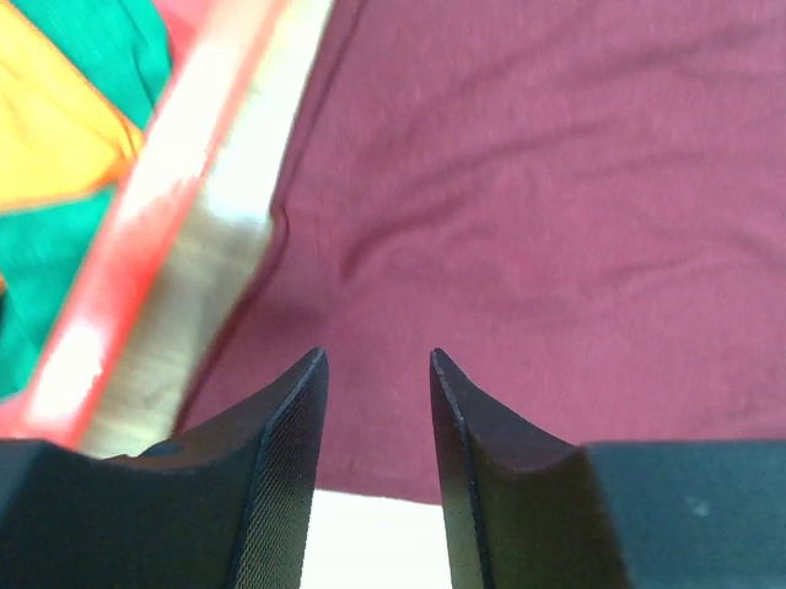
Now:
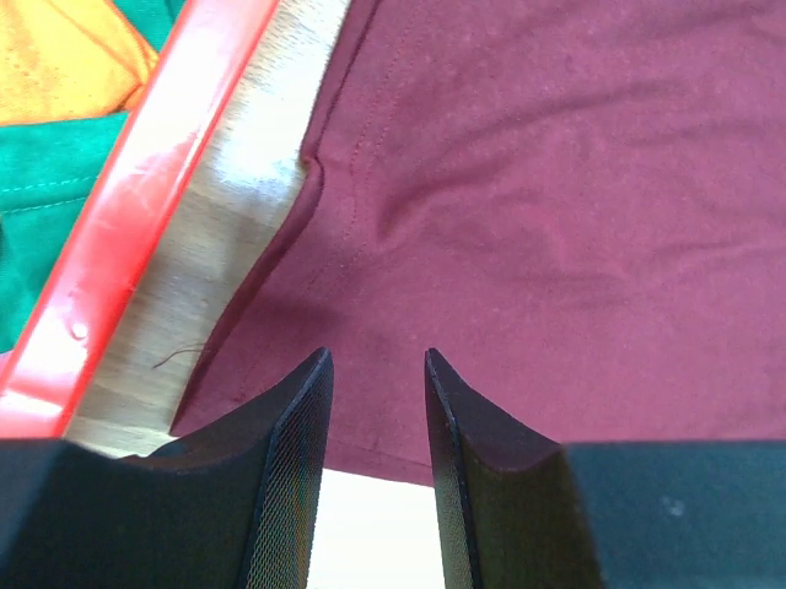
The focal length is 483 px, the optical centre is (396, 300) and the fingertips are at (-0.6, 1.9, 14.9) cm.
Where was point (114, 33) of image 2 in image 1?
[99, 115]
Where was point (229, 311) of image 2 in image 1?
[210, 349]
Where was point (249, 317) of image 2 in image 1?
[229, 354]
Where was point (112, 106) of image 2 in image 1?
[100, 179]
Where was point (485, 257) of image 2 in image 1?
[445, 288]
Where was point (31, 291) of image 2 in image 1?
[33, 343]
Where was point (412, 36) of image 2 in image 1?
[366, 98]
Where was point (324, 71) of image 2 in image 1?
[289, 135]
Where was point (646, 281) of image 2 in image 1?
[600, 301]
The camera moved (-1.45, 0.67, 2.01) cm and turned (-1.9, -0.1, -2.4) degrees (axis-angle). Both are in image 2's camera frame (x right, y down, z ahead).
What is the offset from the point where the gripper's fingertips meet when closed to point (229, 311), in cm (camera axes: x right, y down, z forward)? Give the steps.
Same point in image 1: (210, 349)
Lens distortion: small
Corrected for the turn = (210, 349) rotated by (1.9, 0.1, 2.4) degrees = (210, 325)
Shift in x = 210 - 229 = -19 px
Pixels from centre = 210 - 396 = -186 px
Depth = (focal length * move right - pixels from centre * move ahead) / shift = (483 * (-1.45) - (-186) * 2.01) / (-19) = (-700.35 - (-373.86)) / (-19) = -326.49 / (-19) = 17.2 cm
Right of the camera = (x - centre x) * depth / focal length = (229 - 396) * 17.2 / 483 = -5.9 cm
Down from the camera = (y - centre y) * depth / focal length = (311 - 300) * 17.2 / 483 = 0.4 cm
Offset = (right, down, depth) - fingertips = (-5.9, 0.4, 17.2) - (-0.6, 1.9, 14.9) = (-5.3, -1.5, 2.3) cm
Between the fingers? no
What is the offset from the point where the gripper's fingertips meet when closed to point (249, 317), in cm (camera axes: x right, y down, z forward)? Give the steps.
Same point in image 1: (229, 354)
Lens distortion: small, but the shift is too small to rely on once the turn is undone
Depth ≈ 17.6 cm
Right of the camera = (x - centre x) * depth / focal length = (249 - 396) * 17.6 / 483 = -5.4 cm
Down from the camera = (y - centre y) * depth / focal length = (317 - 300) * 17.6 / 483 = 0.6 cm
Offset = (right, down, depth) - fingertips = (-5.4, 0.6, 17.6) - (-0.6, 1.9, 14.9) = (-4.8, -1.3, 2.7) cm
Between the fingers? no
